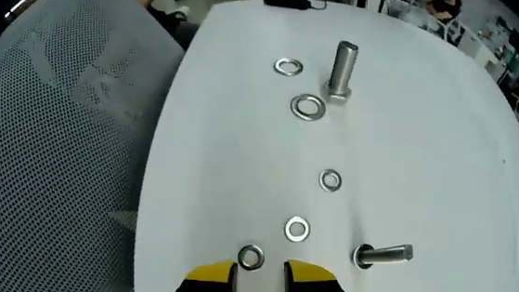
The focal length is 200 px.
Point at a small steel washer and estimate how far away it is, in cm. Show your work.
Position in the image: (297, 238)
Edges: (293, 241), (301, 217)
Span in the image = √((301 − 293)² + (241 − 217)²) = 25 px
Actual span ≈ 1.9 cm
Depth = focal length × actual span ÷ span in the image = 200 × 1.9 ÷ 25 = 15.2 cm
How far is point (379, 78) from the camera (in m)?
0.20
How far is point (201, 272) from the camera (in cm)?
9.2
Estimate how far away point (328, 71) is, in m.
0.21
